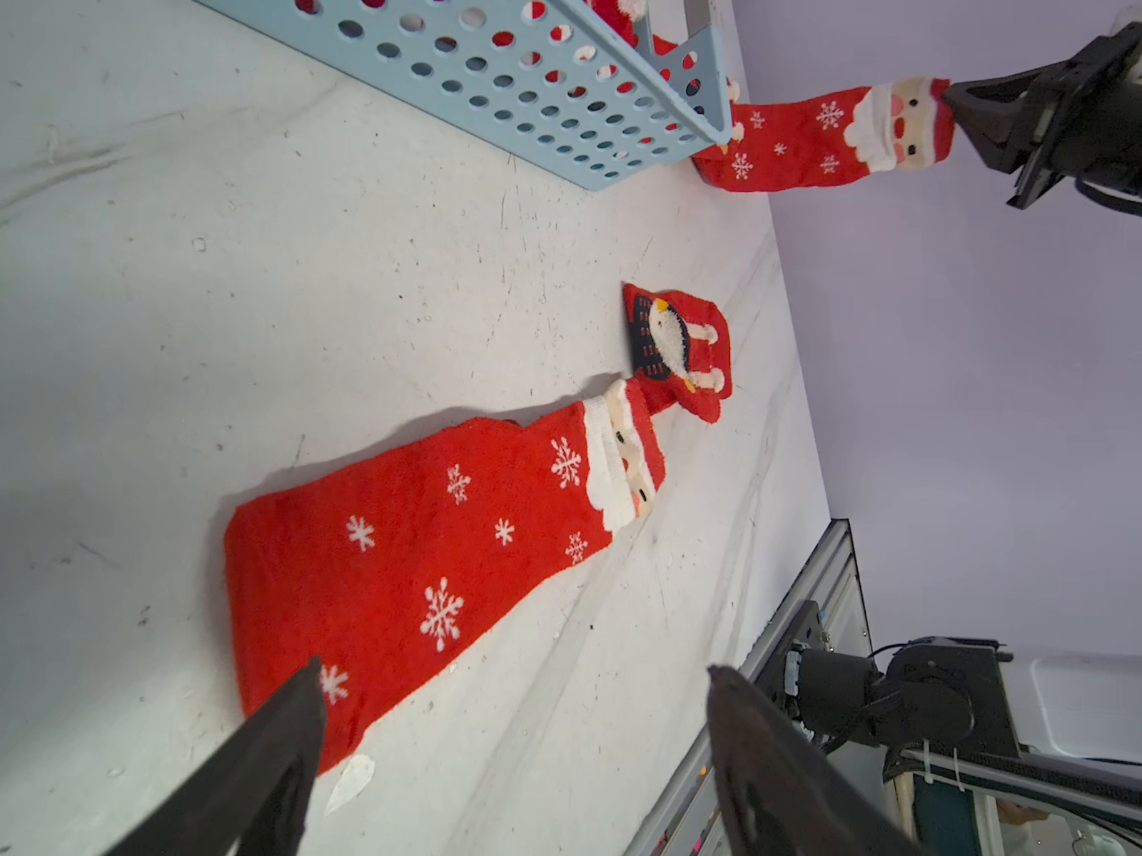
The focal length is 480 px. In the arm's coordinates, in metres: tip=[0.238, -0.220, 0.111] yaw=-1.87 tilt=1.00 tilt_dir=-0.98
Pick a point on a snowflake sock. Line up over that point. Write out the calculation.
Snowflake sock: pixel (379, 563)
Where the gripper would land: (335, 638)
Gap right in the picture ≈ 0.014 m
Gap up in the picture ≈ 0.022 m
Picture right, in the arm's axes = (cos(yaw), sin(yaw)) = (cos(-1.87), sin(-1.87)) = (-0.295, -0.956)
Picture up, in the arm's axes = (-sin(yaw), cos(yaw)) = (0.956, -0.295)
Move = gap right × picture right + gap up × picture up = 0.014 × (-0.295, -0.956) + 0.022 × (0.956, -0.295) = (0.017, -0.020) m
Goal = tip + move = (0.238, -0.220) + (0.017, -0.020) = (0.255, -0.240) m
Length of the move = √(0.017² + (-0.020)²) = 0.026 m
Lined up already (within 0.02 m)? 0.026 ≥ 0.02, so no
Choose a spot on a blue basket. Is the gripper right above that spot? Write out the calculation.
Blue basket: pixel (465, 58)
Where the gripper would land: (335, 638)
Gap right in the picture ≈ 0.014 m
Gap up in the picture ≈ 0.198 m
Picture right, in the arm's axes = (cos(yaw), sin(yaw)) = (cos(-1.87), sin(-1.87)) = (-0.295, -0.956)
Picture up, in the arm's axes = (-sin(yaw), cos(yaw)) = (0.956, -0.295)
Move = gap right × picture right + gap up × picture up = 0.014 × (-0.295, -0.956) + 0.198 × (0.956, -0.295) = (0.185, -0.072) m
Goal = tip + move = (0.238, -0.220) + (0.185, -0.072) = (0.423, -0.292) m
Length of the move = √(0.185² + (-0.072)²) = 0.199 m
Lined up (within 0.02 m)? 0.199 ≥ 0.02, so no
